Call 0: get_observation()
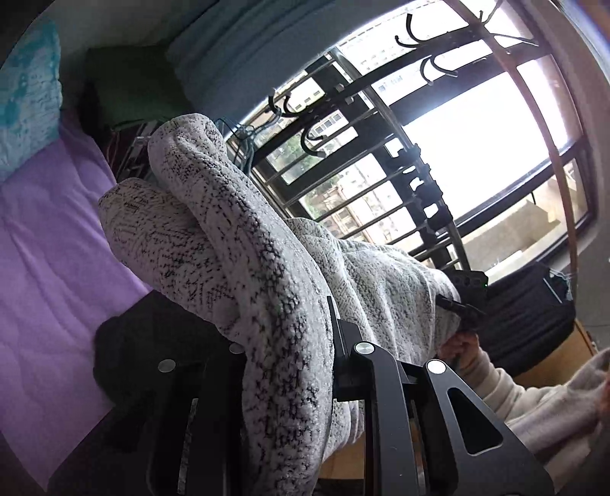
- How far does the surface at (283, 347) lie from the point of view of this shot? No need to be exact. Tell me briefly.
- Somewhere near 6 cm.
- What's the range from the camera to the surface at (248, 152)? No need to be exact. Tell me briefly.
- Somewhere near 53 cm.
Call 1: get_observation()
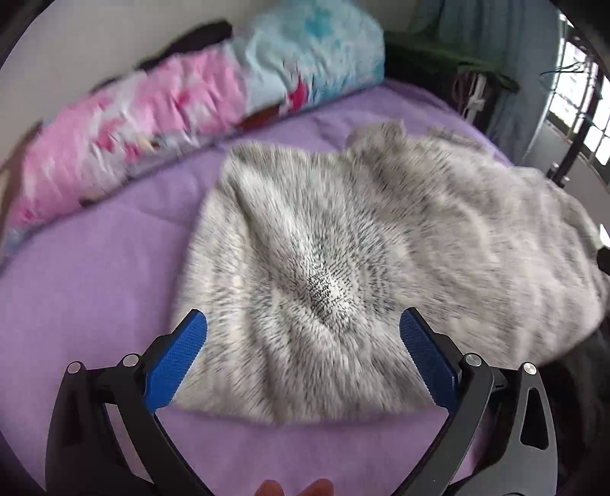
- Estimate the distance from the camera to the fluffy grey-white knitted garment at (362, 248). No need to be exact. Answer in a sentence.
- The fluffy grey-white knitted garment at (362, 248) sits about 21 cm away.
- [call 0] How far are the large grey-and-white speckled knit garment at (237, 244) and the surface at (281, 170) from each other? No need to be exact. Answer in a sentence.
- They're about 95 cm apart.
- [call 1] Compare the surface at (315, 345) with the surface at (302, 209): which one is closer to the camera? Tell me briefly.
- Going with the surface at (315, 345).
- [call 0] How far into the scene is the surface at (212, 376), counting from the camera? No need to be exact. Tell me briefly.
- 6 cm from the camera.
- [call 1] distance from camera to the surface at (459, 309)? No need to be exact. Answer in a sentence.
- It's roughly 15 cm from the lens.
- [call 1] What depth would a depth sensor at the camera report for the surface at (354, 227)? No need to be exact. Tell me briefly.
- Around 22 cm.
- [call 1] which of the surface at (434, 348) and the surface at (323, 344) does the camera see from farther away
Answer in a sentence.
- It would be the surface at (323, 344).
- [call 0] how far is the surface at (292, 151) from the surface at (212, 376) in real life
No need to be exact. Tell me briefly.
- 96 cm
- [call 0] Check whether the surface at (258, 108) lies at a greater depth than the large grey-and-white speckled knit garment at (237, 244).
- yes
